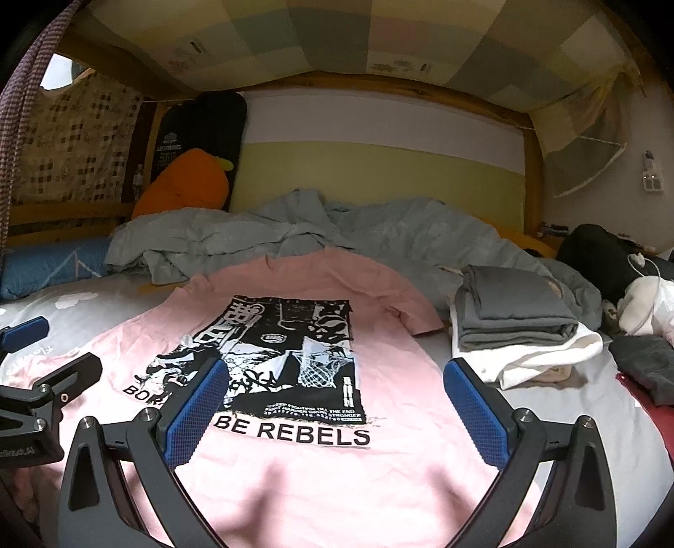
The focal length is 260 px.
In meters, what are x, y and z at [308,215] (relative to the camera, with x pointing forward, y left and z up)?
(0.918, 0.101, 0.251)

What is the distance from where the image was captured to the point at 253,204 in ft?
3.546

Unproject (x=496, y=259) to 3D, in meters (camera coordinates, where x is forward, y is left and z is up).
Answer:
(0.590, -0.420, 0.065)

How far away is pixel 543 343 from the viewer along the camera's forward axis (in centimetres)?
23.4

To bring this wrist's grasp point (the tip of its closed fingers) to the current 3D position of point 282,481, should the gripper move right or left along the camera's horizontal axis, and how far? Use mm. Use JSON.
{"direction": "left", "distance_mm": 36}

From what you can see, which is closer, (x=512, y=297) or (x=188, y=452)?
(x=188, y=452)

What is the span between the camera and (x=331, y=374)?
0.919 ft

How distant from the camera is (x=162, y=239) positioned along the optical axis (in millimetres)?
635

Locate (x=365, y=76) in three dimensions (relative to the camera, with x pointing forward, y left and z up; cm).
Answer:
(89.4, -13.0, 94.2)

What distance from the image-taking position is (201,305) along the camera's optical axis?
447mm

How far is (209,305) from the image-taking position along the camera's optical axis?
456 millimetres

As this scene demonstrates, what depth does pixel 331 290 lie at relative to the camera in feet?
1.733

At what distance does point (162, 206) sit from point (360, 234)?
80.0 cm

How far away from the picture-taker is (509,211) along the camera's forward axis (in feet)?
3.456

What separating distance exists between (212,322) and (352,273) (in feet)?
0.946

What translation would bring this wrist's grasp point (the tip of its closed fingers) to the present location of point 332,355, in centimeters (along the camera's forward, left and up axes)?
(19.8, 0.6, -5.6)

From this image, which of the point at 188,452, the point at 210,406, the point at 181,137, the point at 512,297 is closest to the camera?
the point at 188,452

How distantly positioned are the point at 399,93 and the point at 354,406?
49.63 inches

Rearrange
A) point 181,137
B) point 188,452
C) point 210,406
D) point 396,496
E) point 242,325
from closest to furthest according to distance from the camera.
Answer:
point 188,452 < point 210,406 < point 396,496 < point 242,325 < point 181,137

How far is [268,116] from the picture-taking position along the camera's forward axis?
99.8cm

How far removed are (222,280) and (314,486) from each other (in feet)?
1.691

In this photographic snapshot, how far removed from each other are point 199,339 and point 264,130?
3.473 feet

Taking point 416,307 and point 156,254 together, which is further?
point 156,254

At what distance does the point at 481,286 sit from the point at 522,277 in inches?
3.19

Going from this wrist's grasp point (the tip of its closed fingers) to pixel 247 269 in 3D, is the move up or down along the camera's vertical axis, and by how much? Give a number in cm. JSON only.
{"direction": "up", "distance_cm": 7.0}

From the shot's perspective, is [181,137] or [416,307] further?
[181,137]

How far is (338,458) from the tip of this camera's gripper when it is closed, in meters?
0.093
